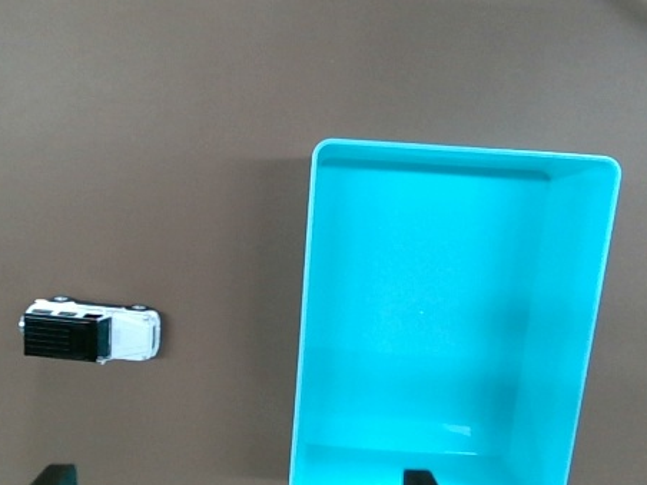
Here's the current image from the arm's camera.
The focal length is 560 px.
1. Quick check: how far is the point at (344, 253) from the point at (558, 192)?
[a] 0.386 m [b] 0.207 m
[b] 0.207 m
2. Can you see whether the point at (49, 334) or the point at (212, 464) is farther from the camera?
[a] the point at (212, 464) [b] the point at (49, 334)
[a] the point at (212, 464)
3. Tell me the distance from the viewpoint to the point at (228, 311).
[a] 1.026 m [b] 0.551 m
[b] 0.551 m
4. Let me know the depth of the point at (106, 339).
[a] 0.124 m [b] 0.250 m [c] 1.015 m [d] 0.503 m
[d] 0.503 m
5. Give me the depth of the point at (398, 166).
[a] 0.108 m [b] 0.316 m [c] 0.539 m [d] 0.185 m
[c] 0.539 m
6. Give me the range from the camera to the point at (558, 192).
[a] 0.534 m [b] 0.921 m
[a] 0.534 m
